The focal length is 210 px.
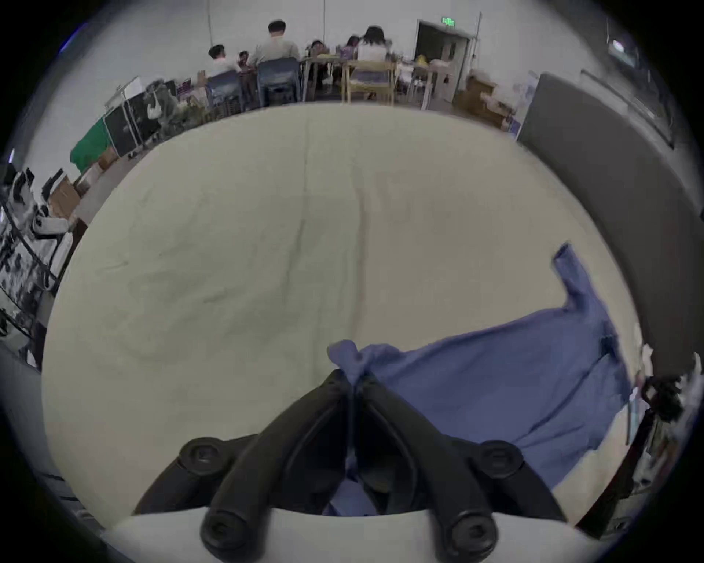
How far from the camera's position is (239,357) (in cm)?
18.5

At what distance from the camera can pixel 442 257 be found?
0.26 meters

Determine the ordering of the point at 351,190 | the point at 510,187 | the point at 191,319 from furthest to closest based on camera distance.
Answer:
the point at 510,187
the point at 351,190
the point at 191,319

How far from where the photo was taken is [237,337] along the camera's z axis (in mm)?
195

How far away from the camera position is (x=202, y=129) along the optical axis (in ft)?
1.99

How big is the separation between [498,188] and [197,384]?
648 millimetres

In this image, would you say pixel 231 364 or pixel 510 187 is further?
pixel 510 187

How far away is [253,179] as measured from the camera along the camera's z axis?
0.34m

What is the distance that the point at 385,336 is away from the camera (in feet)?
0.68

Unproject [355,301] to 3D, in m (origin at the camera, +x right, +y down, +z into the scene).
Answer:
(0.003, 0.020, 0.225)

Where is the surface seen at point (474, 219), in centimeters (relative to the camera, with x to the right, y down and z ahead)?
(21.1, -11.0, 31.2)

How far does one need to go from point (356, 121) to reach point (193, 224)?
552 millimetres

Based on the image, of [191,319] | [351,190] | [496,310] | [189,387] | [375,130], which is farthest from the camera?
[375,130]

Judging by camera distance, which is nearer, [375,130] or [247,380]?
[247,380]

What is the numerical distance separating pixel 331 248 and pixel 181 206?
13.12 inches

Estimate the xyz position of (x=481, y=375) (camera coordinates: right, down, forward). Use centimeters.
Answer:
(12.2, 8.8, 16.1)

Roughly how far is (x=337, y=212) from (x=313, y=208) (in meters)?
0.04

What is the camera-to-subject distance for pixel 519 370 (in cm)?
16.2

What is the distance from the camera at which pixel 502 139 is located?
66.7 centimetres

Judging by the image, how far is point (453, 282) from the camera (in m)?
0.24

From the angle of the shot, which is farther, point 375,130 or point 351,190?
point 375,130

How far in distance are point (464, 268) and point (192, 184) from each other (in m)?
0.56

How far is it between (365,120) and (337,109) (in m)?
0.19
